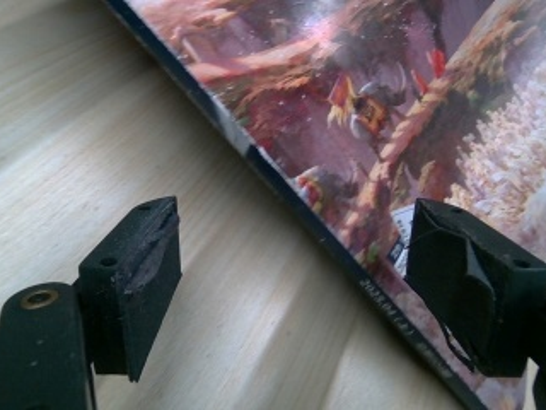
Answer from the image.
- Depth to the surface at 417,265, please. Measure in cm. A rough figure will do.
= 9
- Checking: how far is the surface at 203,122 from my camera right now? Measure in cm. A rough figure will do.
= 15
- How much distance separates the camera from the surface at 413,140? Measure in cm. A rough figure will do.
= 14
